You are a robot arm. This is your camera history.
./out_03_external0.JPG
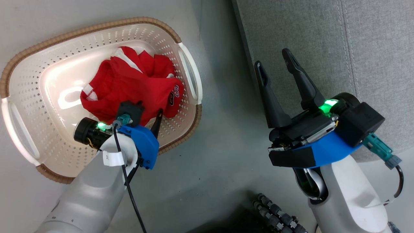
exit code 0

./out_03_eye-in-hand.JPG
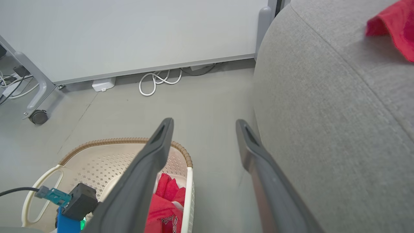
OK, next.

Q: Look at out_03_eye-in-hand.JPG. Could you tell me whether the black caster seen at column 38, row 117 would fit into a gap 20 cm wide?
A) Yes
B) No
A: A) Yes
